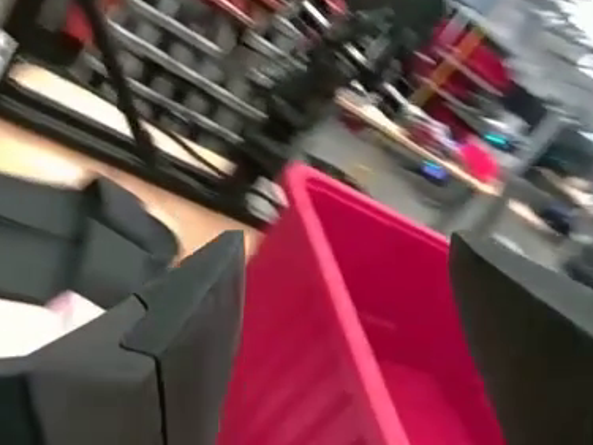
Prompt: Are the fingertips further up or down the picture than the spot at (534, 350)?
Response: up

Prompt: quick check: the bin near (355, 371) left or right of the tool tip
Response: right

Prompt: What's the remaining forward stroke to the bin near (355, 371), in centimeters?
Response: 15.5 cm

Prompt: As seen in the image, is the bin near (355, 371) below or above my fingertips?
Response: below

